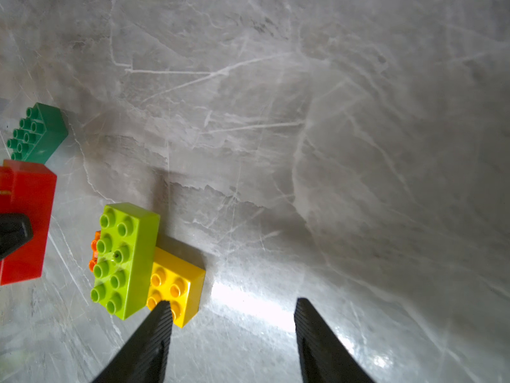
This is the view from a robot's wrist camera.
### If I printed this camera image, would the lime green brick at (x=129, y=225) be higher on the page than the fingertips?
Yes.

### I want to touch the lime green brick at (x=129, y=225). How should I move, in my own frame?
6.0 centimetres to the left / 1.1 centimetres up / 4.6 centimetres forward.

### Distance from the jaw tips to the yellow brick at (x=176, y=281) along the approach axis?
Approx. 3.9 centimetres.

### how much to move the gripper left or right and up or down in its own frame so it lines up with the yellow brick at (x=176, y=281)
3.4 centimetres to the left / 2.6 centimetres down.

